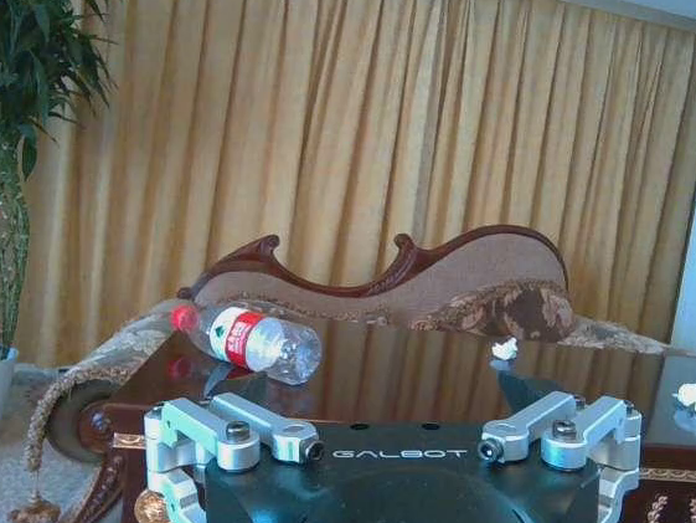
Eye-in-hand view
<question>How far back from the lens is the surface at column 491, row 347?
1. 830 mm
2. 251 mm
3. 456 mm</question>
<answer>1.</answer>
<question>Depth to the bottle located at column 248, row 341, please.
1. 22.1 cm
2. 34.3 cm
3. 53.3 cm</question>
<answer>3.</answer>
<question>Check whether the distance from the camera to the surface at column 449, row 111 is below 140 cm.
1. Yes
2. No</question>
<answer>2.</answer>
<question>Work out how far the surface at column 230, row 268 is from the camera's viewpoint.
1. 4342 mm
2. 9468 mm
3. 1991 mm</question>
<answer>3.</answer>
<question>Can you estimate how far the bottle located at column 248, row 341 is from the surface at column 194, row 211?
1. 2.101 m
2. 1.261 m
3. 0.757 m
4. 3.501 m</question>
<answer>1.</answer>
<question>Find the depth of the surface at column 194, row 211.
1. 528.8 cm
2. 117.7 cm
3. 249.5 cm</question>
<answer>3.</answer>
